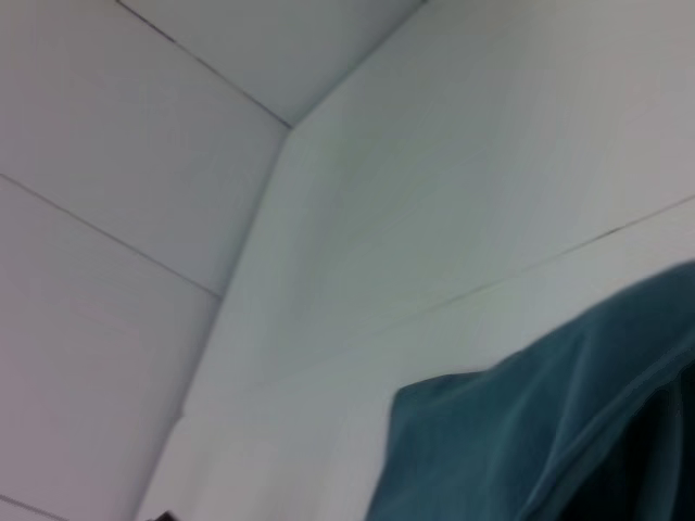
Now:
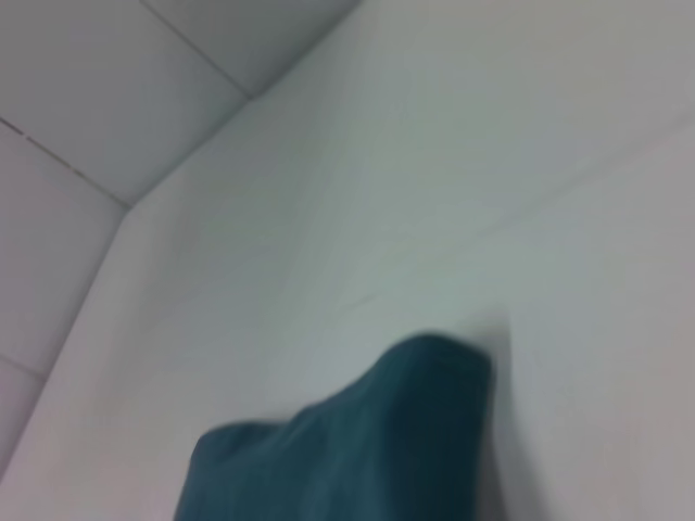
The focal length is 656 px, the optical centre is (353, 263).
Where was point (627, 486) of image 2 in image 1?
out of view
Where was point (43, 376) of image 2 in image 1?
[218, 295]
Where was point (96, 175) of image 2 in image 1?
[259, 94]
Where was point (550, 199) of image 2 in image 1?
out of view
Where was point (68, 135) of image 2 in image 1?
[233, 52]
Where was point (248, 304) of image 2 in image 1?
[440, 233]
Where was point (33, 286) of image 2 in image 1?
[205, 207]
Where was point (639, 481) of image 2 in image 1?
out of view
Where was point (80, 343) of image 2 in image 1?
[252, 265]
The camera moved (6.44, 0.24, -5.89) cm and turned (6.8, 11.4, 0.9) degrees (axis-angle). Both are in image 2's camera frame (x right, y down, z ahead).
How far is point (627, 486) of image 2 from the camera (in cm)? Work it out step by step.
In image 1: out of view, so can't triangulate
Estimated depth ≈ 28.3 cm
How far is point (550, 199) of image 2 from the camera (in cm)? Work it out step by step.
In image 1: out of view, so can't triangulate
Estimated depth ≈ 42.0 cm
